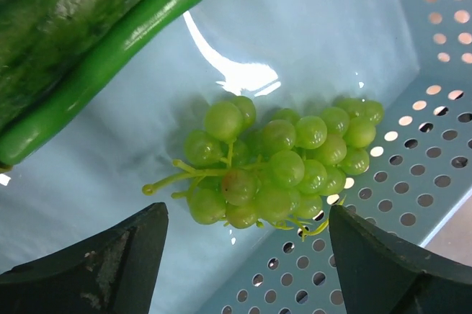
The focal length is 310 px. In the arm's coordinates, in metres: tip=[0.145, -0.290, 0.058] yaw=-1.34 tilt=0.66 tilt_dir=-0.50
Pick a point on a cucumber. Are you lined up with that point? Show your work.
Cucumber: at (12, 48)
Spot straight below the gripper: (241, 209)
Error right in the image ≈ -0.077 m
Error up in the image ≈ 0.075 m
Image right, in the arm's axes = (cos(yaw), sin(yaw)) = (cos(-1.34), sin(-1.34)) = (0.229, -0.973)
Image up, in the arm's axes = (-sin(yaw), cos(yaw)) = (0.973, 0.229)
Move = error right × image right + error up × image up = -0.077 × (0.229, -0.973) + 0.075 × (0.973, 0.229) = (0.055, 0.092) m
New position = tip + move = (0.145, -0.290) + (0.055, 0.092) = (0.200, -0.198) m
Length of the move = √(0.055² + 0.092²) = 0.107 m
Lined up (within 0.02 m)? 0.107 ≥ 0.02, so no
